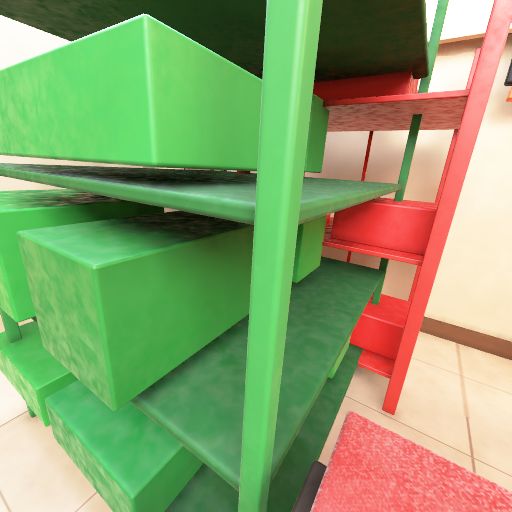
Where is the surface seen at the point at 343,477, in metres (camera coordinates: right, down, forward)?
(0.111, 0.282, 0.335)

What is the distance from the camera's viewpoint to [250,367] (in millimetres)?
341

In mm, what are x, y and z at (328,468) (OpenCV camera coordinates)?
(95, 279, 346)

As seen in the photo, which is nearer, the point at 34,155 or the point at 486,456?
the point at 34,155

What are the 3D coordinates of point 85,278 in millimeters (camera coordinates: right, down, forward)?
(-295, 39, 455)

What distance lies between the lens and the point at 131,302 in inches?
19.97

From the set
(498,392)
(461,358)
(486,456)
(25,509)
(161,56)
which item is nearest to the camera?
(161,56)

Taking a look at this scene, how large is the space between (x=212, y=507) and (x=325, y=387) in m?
0.657

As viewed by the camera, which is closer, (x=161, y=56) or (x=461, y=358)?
(x=161, y=56)

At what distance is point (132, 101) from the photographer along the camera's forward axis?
1.198 feet

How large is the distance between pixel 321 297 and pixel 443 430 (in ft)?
3.074

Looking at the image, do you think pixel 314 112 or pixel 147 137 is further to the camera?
pixel 314 112

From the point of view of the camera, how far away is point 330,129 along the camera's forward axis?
6.106 ft

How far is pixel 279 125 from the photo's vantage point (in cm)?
24.3

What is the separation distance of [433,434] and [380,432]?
1.246 meters

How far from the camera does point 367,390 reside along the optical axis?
1501 mm

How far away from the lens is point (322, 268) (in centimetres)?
148.6

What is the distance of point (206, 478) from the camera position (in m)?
0.849

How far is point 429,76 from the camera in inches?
47.14

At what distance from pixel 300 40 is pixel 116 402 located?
65.0 cm

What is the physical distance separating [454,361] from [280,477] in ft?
5.127

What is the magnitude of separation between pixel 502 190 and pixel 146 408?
225.0 centimetres

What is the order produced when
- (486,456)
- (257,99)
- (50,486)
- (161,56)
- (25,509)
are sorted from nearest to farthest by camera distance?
(161,56)
(257,99)
(25,509)
(50,486)
(486,456)
